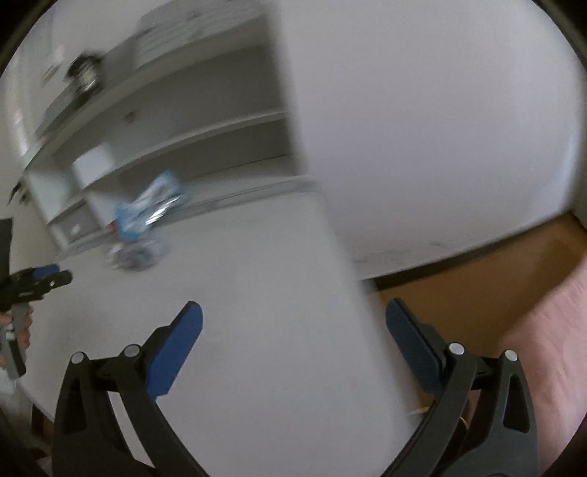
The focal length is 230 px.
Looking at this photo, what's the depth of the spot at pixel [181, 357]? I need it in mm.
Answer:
around 77 millimetres
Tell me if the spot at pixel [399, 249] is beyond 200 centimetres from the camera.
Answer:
no
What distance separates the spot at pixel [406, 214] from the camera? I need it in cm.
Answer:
around 76.1 centimetres
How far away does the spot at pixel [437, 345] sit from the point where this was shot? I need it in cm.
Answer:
around 6.5 centimetres
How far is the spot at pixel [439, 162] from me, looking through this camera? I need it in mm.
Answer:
around 626 millimetres
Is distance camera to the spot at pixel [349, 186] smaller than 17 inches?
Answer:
no
